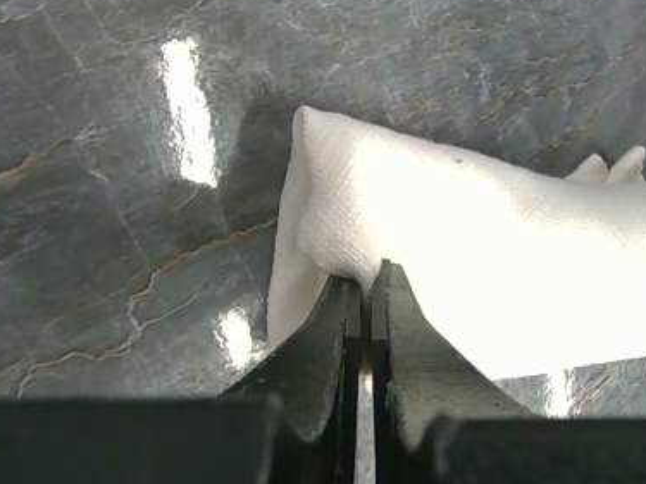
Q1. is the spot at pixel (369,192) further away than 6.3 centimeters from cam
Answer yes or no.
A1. Yes.

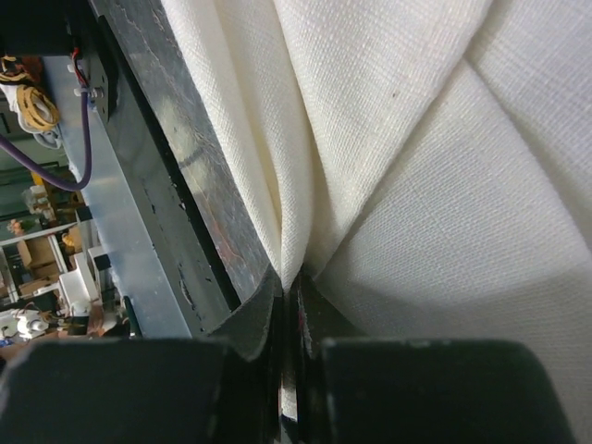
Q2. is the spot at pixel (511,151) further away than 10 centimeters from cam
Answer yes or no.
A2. No.

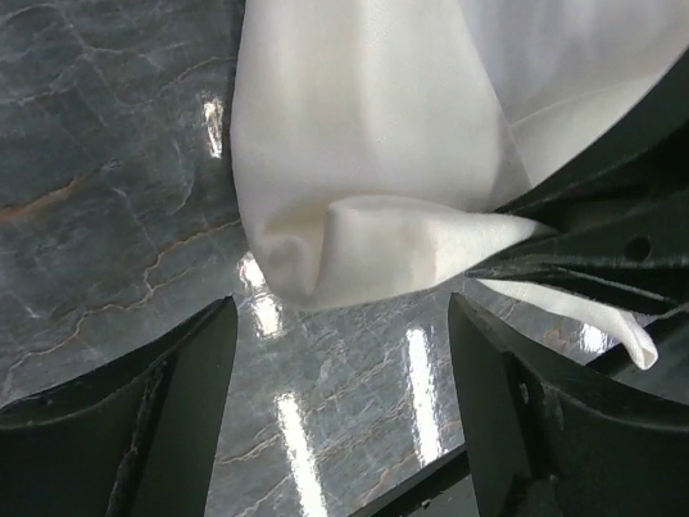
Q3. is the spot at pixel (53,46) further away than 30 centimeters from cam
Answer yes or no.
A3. No.

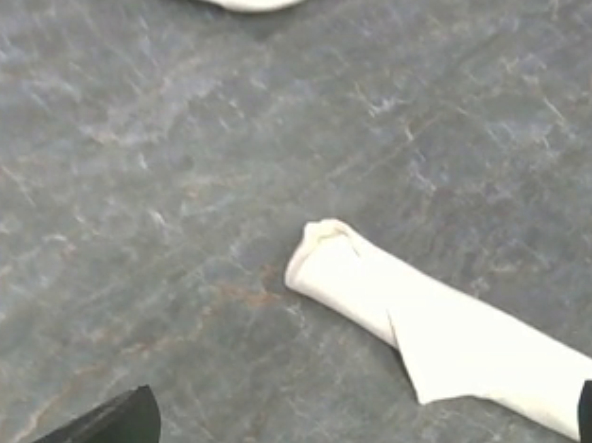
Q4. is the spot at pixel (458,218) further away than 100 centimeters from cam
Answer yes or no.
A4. No.

